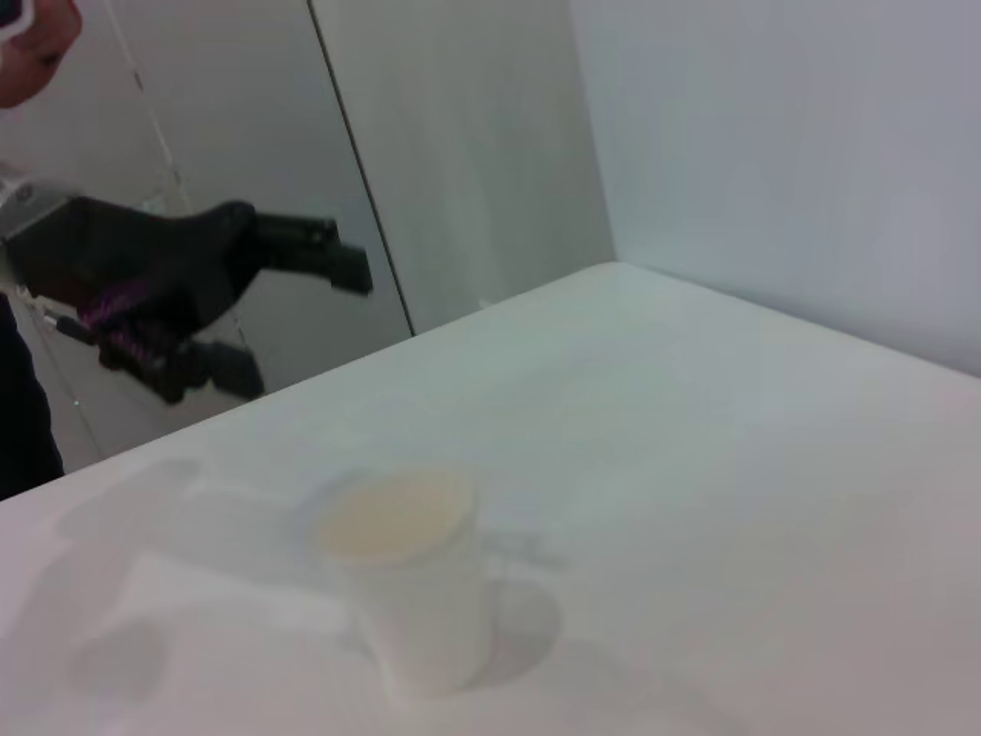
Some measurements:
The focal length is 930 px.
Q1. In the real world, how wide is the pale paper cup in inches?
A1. 2.3 inches

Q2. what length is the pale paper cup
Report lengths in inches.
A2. 3.9 inches

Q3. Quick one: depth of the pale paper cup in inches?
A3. 15.2 inches

